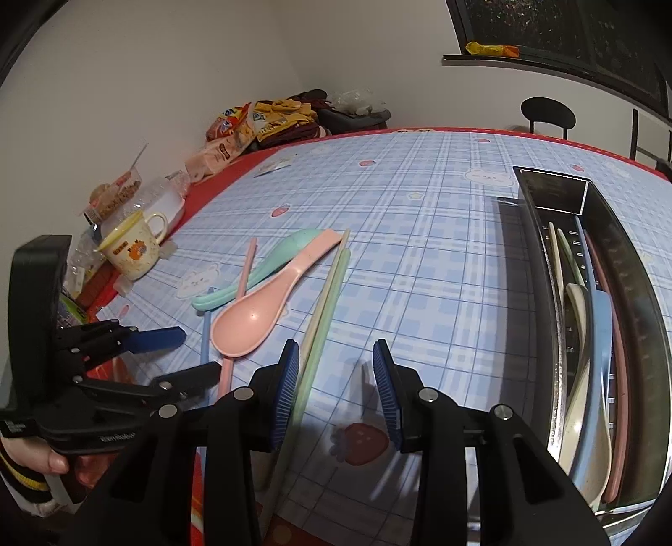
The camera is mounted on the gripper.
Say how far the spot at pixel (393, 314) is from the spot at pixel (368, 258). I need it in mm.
64
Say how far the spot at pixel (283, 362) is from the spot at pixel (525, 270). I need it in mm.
180
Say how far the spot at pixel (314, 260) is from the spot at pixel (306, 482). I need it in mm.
161
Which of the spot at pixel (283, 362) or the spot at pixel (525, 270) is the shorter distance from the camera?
spot at pixel (283, 362)
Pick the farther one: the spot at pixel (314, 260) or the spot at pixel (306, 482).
spot at pixel (314, 260)
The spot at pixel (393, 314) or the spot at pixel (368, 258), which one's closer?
spot at pixel (393, 314)
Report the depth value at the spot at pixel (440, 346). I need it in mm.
141
